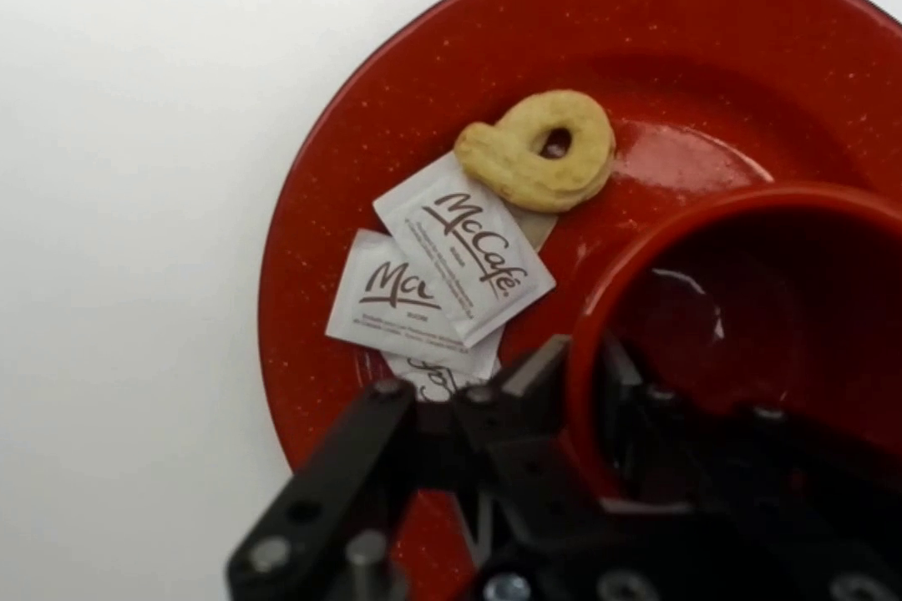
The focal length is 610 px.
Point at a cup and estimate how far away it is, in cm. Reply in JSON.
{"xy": [798, 301], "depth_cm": 20.1}
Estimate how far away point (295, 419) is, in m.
0.23
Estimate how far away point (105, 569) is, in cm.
26.7
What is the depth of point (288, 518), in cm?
9.2
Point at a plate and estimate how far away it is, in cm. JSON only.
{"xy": [753, 90], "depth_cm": 21.2}
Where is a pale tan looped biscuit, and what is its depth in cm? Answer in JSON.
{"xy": [545, 184], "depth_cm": 21.4}
